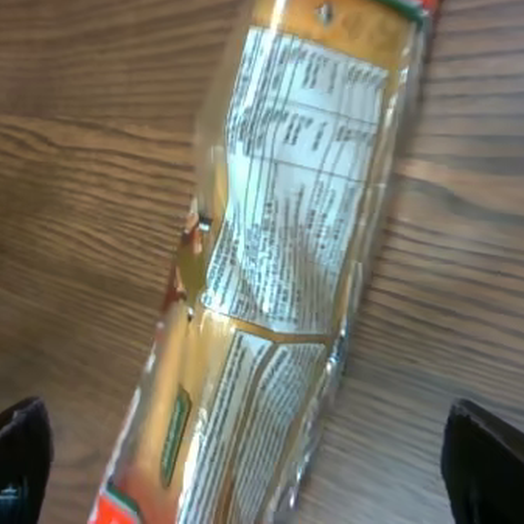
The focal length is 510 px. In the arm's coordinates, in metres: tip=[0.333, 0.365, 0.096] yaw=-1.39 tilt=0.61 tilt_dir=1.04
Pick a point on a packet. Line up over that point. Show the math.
Packet: pixel (280, 275)
Spot straight below the gripper: (375, 326)
Offset right in the image ~ -0.017 m
Offset up in the image ~ 0.022 m
Image right, in the arm's axes = (cos(yaw), sin(yaw)) = (cos(-1.39), sin(-1.39)) = (0.180, -0.984)
Image up, in the arm's axes = (-sin(yaw), cos(yaw)) = (0.984, 0.180)
Move = offset right * image right + offset up * image up = -0.017 * (0.180, -0.984) + 0.022 * (0.984, 0.180) = (0.019, 0.021) m
Target = tip + move = (0.333, 0.365) + (0.019, 0.021) = (0.352, 0.386) m
Length of the move = sqrt(0.019**2 + 0.021**2) = 0.028 m
Lined up before the move (within 0.02 m)? 0.028 >= 0.02, so no
